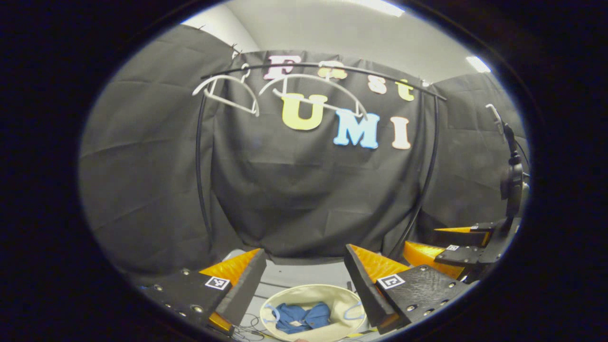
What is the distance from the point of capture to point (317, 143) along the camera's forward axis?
3.199 feet

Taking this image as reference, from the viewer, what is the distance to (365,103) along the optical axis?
0.945 metres

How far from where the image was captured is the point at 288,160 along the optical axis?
0.986 m

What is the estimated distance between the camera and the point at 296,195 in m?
1.004

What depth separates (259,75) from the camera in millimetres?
941

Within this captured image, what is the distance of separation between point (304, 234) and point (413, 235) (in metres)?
0.923

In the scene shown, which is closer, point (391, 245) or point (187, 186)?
point (187, 186)

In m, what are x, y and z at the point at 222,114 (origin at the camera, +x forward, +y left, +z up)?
(0.935, 0.609, 0.493)

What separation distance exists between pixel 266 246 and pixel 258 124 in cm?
107.1

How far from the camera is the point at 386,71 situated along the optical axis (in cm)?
88.3

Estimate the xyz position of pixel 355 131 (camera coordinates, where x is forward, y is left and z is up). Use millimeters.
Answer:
(968, -355, 327)

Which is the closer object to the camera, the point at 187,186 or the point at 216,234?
the point at 187,186

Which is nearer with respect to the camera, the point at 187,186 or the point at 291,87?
the point at 187,186

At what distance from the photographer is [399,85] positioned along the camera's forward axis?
2.873 feet

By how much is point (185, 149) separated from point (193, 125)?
0.191 m

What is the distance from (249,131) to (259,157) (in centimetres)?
22.5

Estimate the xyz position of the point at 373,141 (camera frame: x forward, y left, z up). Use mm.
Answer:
(963, -483, 249)

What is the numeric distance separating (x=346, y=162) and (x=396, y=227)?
70.7 cm

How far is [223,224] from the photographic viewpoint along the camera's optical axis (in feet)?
3.436

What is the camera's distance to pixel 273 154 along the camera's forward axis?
98.2 cm

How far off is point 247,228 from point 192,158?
2.404 feet
